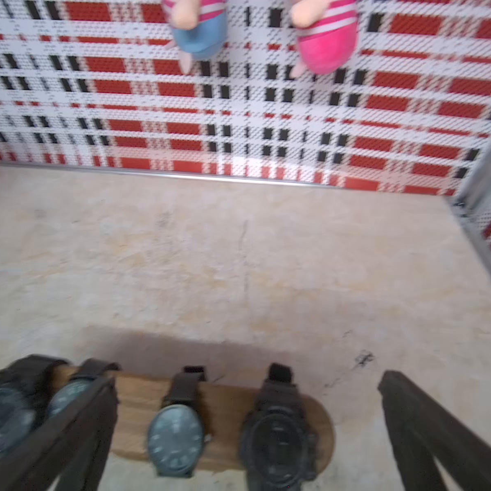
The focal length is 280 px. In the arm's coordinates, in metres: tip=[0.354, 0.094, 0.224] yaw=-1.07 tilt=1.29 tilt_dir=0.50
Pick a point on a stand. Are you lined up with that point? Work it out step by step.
Stand: at (224, 408)
Spot straight below the gripper: (246, 474)
Error right in the picture ≈ -0.017 m
Error up in the picture ≈ 0.038 m
Picture right, in the arm's axes = (cos(yaw), sin(yaw)) = (cos(-1.07), sin(-1.07)) = (0.480, -0.877)
Picture up, in the arm's axes = (-sin(yaw), cos(yaw)) = (0.877, 0.480)
Move = error right · picture right + error up · picture up = -0.017 · (0.480, -0.877) + 0.038 · (0.877, 0.480) = (0.025, 0.033) m
New position = tip + move = (0.354, 0.094) + (0.025, 0.033) = (0.379, 0.127) m
Distance to move = √(0.025² + 0.033²) = 0.041 m
Lined up (within 0.02 m)? 0.041 ≥ 0.02, so no
